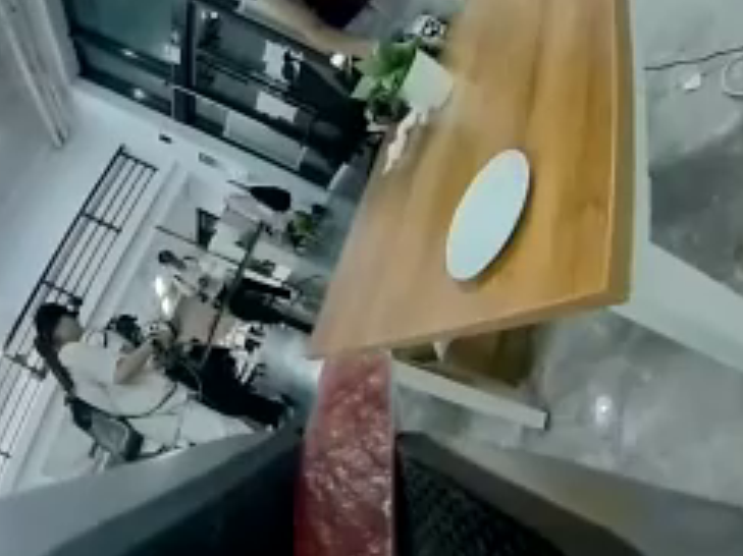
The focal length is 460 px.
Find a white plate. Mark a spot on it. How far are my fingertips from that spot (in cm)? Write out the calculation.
Where the fingertips would meet: pixel (319, 435), depth ≈ 10.7 cm
White plate: pixel (496, 203), depth ≈ 50.9 cm
Ahead = object depth − fingertip depth = 50.9 − 10.7 = 40.2 cm
Right of the fingertips ≈ 17.5 cm
Down from the fingertips ≈ -7.0 cm
Total distance = √(ahead² + right² + down²) = √(40.2² + 17.5² + (-7.0)²) = 44.4 cm
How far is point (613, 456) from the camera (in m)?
1.020
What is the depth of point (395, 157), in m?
1.177
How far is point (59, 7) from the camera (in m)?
5.736
